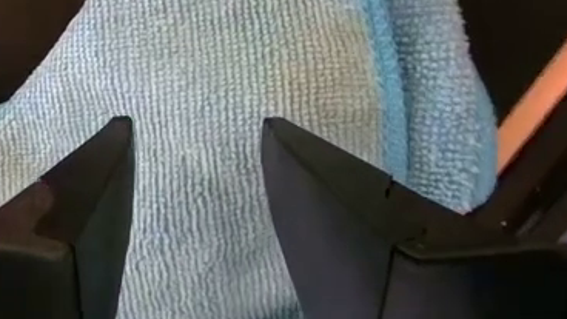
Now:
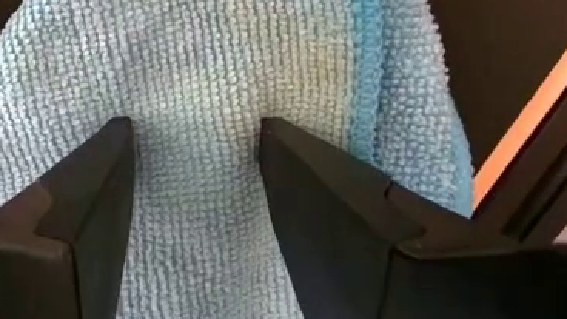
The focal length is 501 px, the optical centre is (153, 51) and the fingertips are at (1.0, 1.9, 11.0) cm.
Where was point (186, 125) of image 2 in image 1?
[225, 80]
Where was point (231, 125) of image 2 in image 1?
[263, 80]
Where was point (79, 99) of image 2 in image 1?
[137, 48]
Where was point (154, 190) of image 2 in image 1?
[193, 136]
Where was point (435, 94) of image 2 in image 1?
[456, 58]
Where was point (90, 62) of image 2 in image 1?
[149, 17]
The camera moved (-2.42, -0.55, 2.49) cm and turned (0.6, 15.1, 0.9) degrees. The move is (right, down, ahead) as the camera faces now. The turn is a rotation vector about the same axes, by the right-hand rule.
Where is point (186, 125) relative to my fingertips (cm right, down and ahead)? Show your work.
Same point in image 1: (225, 80)
Lens distortion: small
Corrected for the turn = (225, 80) rotated by (-0.6, -15.1, -0.9) degrees = (93, 85)
Parallax in x = 93 - 186 = -93 px
Pixels from centre = 93 - 153 = -60 px
Depth = (focal length · move right - pixels from centre · move ahead) / parallax = (501 · (-2.42) - (-60) · 2.49) / (-93) = (-1212.42 - (-149.4)) / (-93) = -1063.02 / (-93) = 11.4 cm
Right of the camera = (x - centre x) · depth / focal length = (186 - 153) · 11.4 / 501 = 0.8 cm
Down from the camera = (y - centre y) · depth / focal length = (125 - 51) · 11.4 / 501 = 1.7 cm
From the fingertips = (right, down, depth) - fingertips = (0.8, 1.7, 11.4) - (1.0, 1.9, 11.0) = (-0.2, -0.2, 0.4) cm
Would closing now pinch that exact spot? yes
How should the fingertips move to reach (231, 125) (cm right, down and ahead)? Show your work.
Same point in image 1: (263, 80)
Lens distortion: small
Corrected for the turn = (263, 80) rotated by (-0.6, -15.1, -0.9) degrees = (130, 84)
Parallax in x = 130 - 231 = -101 px
Pixels from centre = 130 - 153 = -23 px
Depth = (focal length · move right - pixels from centre · move ahead) / parallax = (501 · (-2.42) - (-23) · 2.49) / (-101) = (-1212.42 - (-57.27)) / (-101) = -1155.15 / (-101) = 11.4 cm
Right of the camera = (x - centre x) · depth / focal length = (231 - 153) · 11.4 / 501 = 1.8 cm
Down from the camera = (y - centre y) · depth / focal length = (125 - 51) · 11.4 / 501 = 1.7 cm
From the fingertips = (right, down, depth) - fingertips = (1.8, 1.7, 11.4) - (1.0, 1.9, 11.0) = (0.8, -0.2, 0.4) cm
Would closing now pinch that exact spot? yes
